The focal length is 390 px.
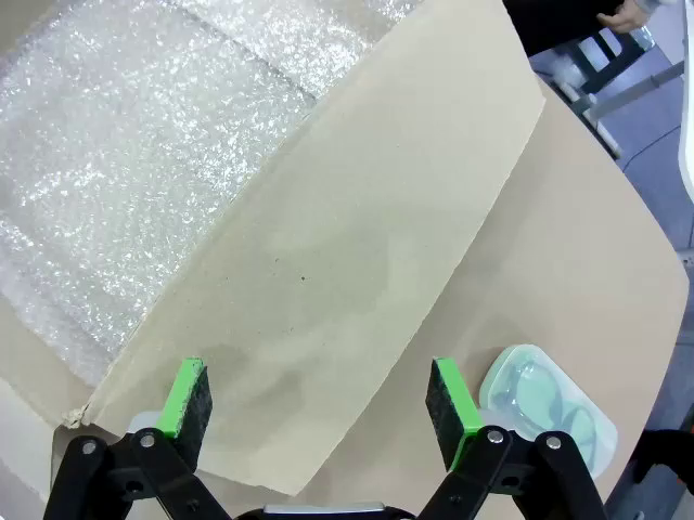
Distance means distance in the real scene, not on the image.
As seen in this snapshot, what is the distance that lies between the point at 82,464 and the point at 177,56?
0.256 metres

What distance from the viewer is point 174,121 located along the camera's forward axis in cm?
22.4

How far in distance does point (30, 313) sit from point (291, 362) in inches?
5.83

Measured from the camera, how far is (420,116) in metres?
0.185

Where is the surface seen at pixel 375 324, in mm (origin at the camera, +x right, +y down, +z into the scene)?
(14, 29, 198)

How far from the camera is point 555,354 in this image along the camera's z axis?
288 mm

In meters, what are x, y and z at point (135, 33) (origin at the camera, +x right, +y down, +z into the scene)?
(-0.157, -0.173, 0.221)

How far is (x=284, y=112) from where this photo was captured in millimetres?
243

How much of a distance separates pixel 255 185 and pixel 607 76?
193.0 cm

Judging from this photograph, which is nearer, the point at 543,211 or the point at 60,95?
the point at 60,95

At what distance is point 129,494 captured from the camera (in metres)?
0.083

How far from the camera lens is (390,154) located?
178 millimetres

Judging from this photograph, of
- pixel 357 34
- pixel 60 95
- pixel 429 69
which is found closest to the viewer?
pixel 429 69

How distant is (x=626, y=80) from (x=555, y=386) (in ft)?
7.228

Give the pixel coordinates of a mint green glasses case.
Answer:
(548,410)

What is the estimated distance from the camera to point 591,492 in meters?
0.069

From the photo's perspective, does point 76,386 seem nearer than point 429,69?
Yes

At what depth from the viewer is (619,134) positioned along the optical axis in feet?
5.120
